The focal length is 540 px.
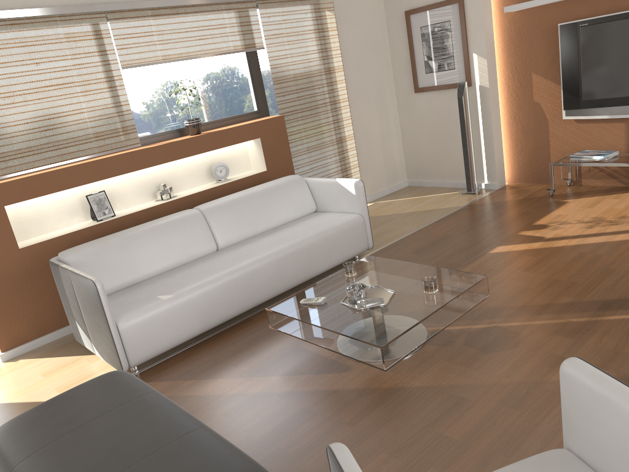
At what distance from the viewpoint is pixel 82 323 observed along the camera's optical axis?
3523mm

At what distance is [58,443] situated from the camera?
2136 mm

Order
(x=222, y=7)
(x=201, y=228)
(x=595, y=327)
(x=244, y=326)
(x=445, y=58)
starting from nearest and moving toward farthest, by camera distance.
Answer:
(x=595, y=327) < (x=244, y=326) < (x=201, y=228) < (x=222, y=7) < (x=445, y=58)

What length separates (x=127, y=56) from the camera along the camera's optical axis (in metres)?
4.31

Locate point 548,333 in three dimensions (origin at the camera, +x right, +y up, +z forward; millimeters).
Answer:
(1251, -521, 2915)

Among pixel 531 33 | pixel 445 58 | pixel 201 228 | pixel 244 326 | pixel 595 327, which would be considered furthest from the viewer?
pixel 445 58

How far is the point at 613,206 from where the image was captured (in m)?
4.65

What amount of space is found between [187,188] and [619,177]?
3849mm

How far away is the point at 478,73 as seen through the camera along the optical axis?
560 cm

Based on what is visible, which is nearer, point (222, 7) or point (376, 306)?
point (376, 306)

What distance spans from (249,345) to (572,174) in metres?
3.60

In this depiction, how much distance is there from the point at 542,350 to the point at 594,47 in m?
3.37

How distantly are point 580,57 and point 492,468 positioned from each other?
422 cm

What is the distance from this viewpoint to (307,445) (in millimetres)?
2393

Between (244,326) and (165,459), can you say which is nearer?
(165,459)

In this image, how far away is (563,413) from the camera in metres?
1.58

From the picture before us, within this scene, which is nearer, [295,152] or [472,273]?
[472,273]

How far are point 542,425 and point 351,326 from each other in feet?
3.15

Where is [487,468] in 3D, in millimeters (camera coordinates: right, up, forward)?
(659, -886, 2077)

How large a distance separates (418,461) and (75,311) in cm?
244

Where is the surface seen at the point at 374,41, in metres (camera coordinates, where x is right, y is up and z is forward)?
(0.68, 2.19, 6.14)

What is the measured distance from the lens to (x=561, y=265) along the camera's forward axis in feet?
12.1

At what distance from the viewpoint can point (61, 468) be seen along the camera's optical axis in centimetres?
198
